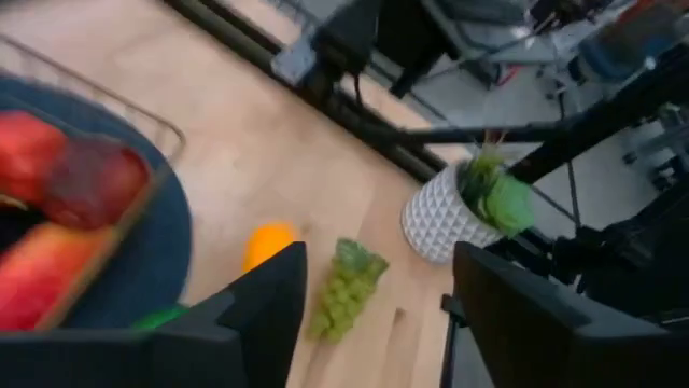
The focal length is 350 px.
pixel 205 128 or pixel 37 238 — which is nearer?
pixel 37 238

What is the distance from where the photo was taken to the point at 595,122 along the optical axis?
18.71 inches

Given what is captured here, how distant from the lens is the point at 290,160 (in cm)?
52.6

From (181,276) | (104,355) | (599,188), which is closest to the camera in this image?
(104,355)

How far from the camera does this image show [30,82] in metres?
0.394

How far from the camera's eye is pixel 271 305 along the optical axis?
0.071 metres

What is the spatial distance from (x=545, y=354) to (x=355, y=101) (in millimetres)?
608

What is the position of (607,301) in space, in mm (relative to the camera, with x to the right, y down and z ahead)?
(1569, 625, 2075)

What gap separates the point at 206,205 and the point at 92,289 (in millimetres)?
144

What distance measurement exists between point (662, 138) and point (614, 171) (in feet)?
2.955

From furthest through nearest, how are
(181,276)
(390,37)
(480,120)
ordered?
(480,120)
(390,37)
(181,276)

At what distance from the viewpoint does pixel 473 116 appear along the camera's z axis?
268.5cm

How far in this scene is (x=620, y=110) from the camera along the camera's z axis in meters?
0.453

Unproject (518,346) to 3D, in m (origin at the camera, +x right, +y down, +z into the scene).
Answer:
(0.036, 0.031, 0.072)

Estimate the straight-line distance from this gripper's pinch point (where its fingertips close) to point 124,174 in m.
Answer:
0.275

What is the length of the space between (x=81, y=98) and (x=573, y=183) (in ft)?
11.284

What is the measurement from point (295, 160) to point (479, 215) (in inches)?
10.91

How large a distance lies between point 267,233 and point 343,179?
21.5 cm

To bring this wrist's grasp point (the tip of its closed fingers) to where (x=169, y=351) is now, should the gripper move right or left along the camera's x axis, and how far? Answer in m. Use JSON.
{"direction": "left", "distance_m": 0.030}

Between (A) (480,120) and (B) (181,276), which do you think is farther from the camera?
(A) (480,120)

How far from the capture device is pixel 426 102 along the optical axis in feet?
8.051

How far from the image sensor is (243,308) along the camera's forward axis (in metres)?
0.064

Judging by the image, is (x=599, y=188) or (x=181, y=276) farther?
(x=599, y=188)

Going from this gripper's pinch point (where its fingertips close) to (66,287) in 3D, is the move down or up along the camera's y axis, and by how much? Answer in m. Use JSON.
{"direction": "down", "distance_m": 0.054}

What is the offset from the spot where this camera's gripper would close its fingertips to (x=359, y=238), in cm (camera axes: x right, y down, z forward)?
(0.7, 4.2, 40.8)

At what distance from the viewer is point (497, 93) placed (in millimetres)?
3147

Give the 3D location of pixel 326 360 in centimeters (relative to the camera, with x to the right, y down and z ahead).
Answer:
(-2.4, 19.0, 40.6)
